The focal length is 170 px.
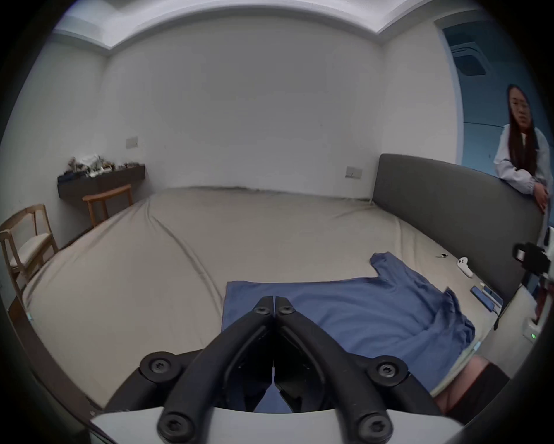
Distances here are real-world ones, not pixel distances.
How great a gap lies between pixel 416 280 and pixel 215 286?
0.602m

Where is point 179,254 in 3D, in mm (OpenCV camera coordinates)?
(-315, 104, 474)

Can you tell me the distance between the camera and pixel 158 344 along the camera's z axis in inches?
8.04

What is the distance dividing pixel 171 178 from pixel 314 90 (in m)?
1.494

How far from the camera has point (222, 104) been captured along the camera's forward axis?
1111 millimetres

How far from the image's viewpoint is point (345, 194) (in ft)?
4.944

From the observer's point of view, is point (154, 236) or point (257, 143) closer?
point (154, 236)

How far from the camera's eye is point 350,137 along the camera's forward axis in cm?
129.2

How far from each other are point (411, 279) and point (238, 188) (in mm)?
1287

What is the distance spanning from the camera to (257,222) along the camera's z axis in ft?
2.496

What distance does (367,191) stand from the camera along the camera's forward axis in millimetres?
1503

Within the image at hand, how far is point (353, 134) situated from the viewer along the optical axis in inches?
50.42

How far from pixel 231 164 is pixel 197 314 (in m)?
1.255

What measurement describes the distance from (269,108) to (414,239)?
138.1 centimetres

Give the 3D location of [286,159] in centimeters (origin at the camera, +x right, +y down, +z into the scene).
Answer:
(7.9, -52.9, 134.4)

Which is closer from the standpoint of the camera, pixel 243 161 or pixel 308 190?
pixel 243 161

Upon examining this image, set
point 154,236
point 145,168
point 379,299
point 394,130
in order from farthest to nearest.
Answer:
point 145,168, point 394,130, point 154,236, point 379,299

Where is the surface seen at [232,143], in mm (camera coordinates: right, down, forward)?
(-367, -651, 1255)

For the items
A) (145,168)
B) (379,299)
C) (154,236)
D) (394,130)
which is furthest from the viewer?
(145,168)

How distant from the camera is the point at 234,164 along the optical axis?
4.351ft

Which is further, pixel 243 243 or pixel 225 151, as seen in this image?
pixel 225 151

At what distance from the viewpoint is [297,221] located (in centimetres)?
80.7

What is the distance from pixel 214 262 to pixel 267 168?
107.4 centimetres
